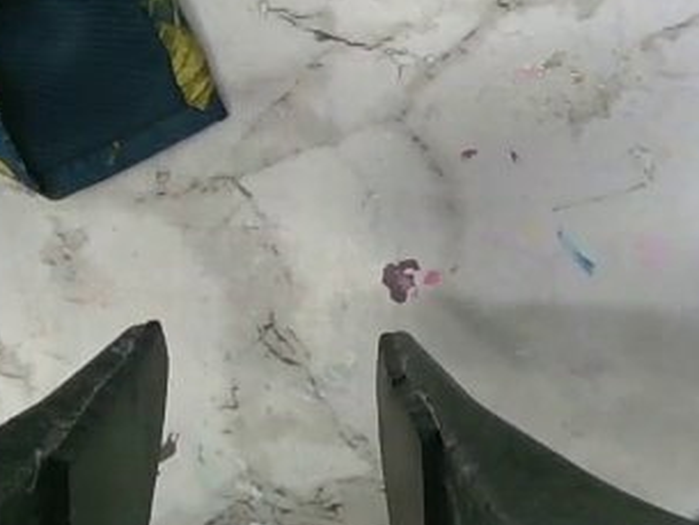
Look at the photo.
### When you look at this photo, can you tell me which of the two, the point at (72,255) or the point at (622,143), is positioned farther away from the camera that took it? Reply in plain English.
Between the point at (72,255) and the point at (622,143), the one lying at greater depth is the point at (72,255).

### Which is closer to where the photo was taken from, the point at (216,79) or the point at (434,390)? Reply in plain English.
Of the point at (216,79) and the point at (434,390), the one in front from the camera's view is the point at (434,390).

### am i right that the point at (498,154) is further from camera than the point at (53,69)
No

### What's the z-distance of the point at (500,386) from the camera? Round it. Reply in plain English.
The photo places the point at (500,386) at a depth of 0.19m.

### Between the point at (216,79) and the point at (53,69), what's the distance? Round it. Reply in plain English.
The point at (216,79) and the point at (53,69) are 0.04m apart.

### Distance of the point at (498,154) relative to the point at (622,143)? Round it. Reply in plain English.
The 3D distance between the point at (622,143) and the point at (498,154) comes to 0.02m.

